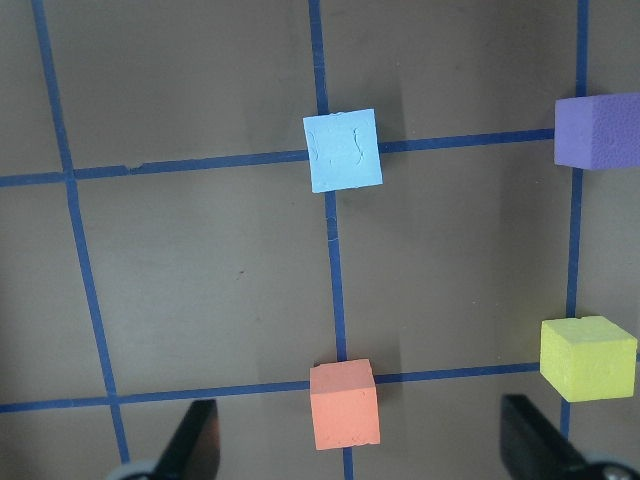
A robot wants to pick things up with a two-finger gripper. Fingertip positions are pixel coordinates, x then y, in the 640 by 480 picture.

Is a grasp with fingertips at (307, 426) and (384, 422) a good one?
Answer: Yes

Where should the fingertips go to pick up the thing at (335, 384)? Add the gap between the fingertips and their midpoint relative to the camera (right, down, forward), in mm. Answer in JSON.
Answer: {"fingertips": [[302, 406], [385, 396]], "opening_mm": 83, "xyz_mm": [22, 160, 460]}

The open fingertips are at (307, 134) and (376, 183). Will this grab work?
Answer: No

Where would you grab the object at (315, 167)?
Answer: [[296, 155], [387, 143]]

